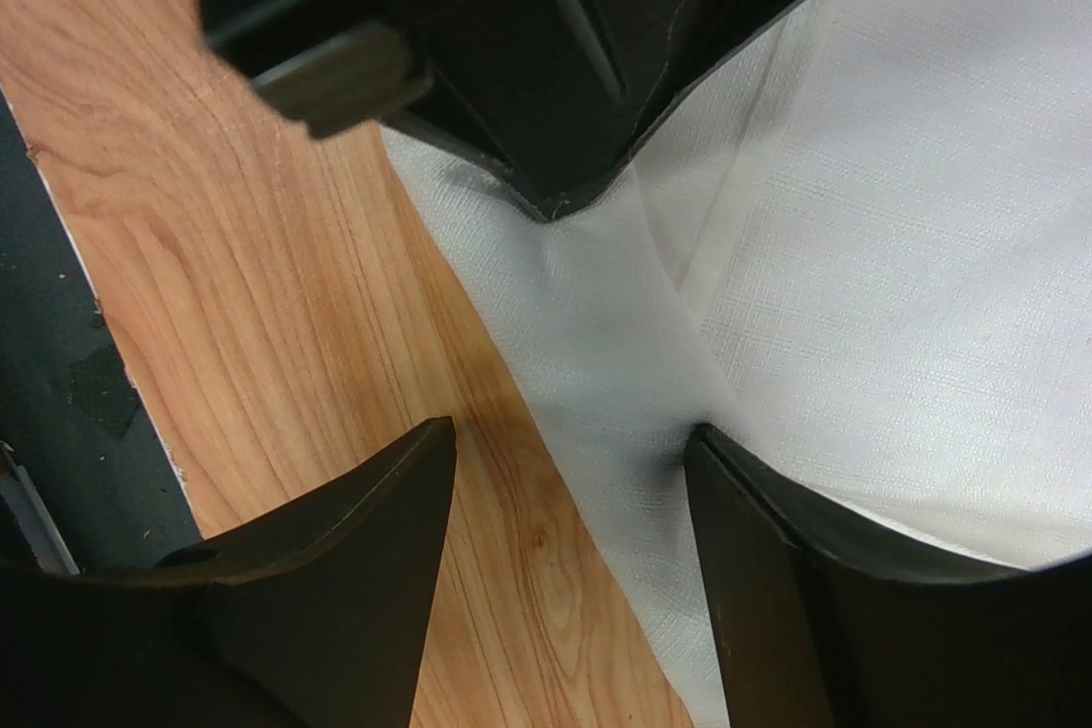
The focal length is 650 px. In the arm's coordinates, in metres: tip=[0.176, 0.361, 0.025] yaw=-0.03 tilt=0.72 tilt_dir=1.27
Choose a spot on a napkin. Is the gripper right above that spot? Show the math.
Napkin: at (967, 273)
Going straight down, the gripper lands at: (562, 426)
Gap right in the picture ≈ 0.111 m
Gap up in the picture ≈ 0.035 m
Picture right, in the arm's axes = (cos(yaw), sin(yaw)) = (cos(-0.03), sin(-0.03)) = (1.000, -0.030)
Picture up, in the arm's axes = (-sin(yaw), cos(yaw)) = (0.030, 1.000)
Move = gap right × picture right + gap up × picture up = 0.111 × (1.000, -0.030) + 0.035 × (0.030, 1.000) = (0.112, 0.032) m
Goal = tip + move = (0.176, 0.361) + (0.112, 0.032) = (0.288, 0.393) m
Distance to move = √(0.112² + 0.032²) = 0.116 m
Lined up (within 0.02 m)? 0.116 ≥ 0.02, so no
